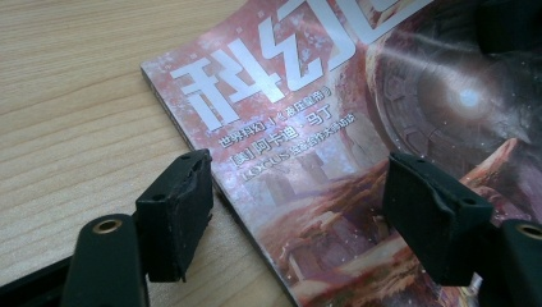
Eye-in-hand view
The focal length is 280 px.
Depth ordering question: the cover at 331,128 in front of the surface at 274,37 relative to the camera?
Yes
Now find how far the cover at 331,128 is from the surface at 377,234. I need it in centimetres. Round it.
4
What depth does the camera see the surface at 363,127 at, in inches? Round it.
5
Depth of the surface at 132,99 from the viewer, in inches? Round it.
5
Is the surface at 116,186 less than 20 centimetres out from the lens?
Yes
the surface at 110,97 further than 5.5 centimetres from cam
Yes
